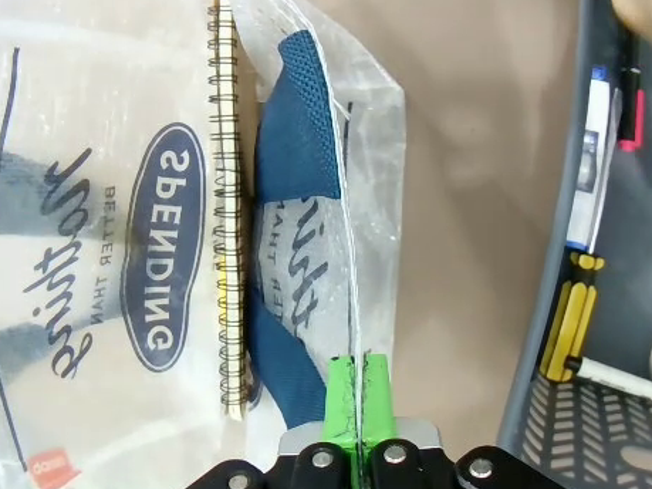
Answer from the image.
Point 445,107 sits 32.6 cm from the camera.
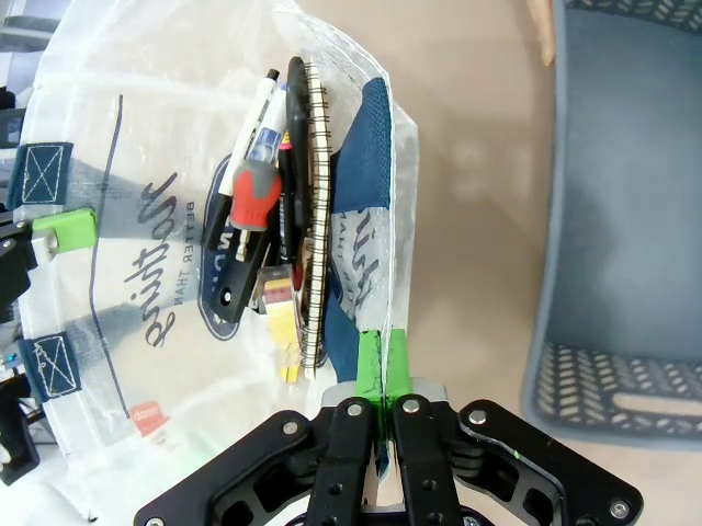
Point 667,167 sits 24.8 cm from the camera.
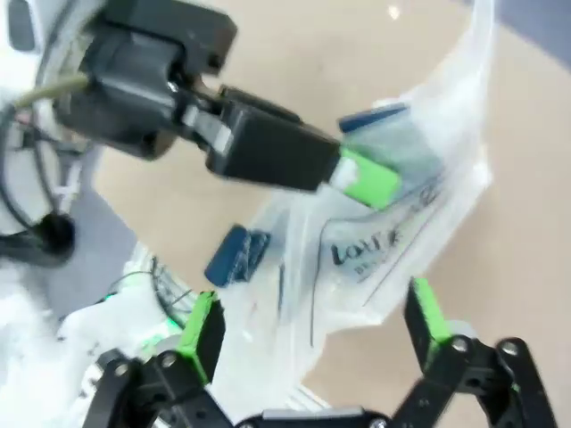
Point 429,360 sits 9.4 cm from the camera.
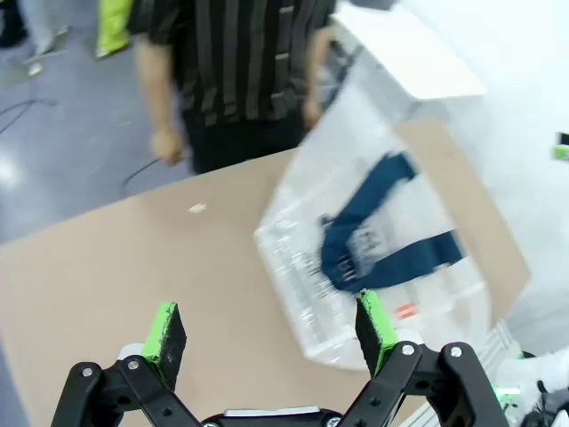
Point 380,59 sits 96.9 cm from the camera.
